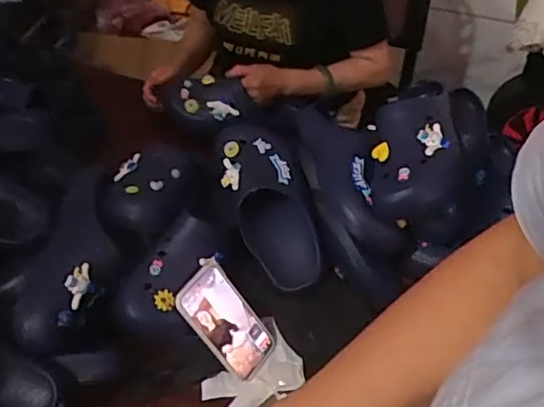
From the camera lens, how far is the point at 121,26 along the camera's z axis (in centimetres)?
193.2

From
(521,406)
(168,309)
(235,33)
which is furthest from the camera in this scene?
(235,33)

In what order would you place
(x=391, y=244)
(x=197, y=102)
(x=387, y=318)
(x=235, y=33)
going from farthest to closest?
(x=235, y=33), (x=197, y=102), (x=391, y=244), (x=387, y=318)

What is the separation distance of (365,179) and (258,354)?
301 mm

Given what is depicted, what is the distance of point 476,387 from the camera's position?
0.243m

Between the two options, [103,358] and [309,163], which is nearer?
[103,358]

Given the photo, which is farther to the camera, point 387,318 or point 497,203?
point 497,203

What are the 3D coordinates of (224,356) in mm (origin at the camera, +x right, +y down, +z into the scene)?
(-66, 212, 810)

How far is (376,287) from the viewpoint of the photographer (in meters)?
0.905

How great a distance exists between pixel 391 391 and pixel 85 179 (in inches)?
24.05

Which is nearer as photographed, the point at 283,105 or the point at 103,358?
the point at 103,358

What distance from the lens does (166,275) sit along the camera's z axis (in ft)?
2.592

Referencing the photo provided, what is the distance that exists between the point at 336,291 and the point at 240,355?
0.177m

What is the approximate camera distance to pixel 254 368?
833 millimetres

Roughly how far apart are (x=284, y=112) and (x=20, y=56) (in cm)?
50.7

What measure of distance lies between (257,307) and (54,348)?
0.293 metres

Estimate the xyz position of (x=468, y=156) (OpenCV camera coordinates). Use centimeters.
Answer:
(29.1, -7.0, 86.4)

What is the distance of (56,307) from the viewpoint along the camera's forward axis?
0.780 m

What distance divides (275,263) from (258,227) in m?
0.061

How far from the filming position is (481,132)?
0.889 metres

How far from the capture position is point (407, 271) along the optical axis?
92.8cm

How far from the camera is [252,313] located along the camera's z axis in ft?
2.788

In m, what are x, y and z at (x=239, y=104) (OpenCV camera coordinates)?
(-0.059, -0.181, 1.071)
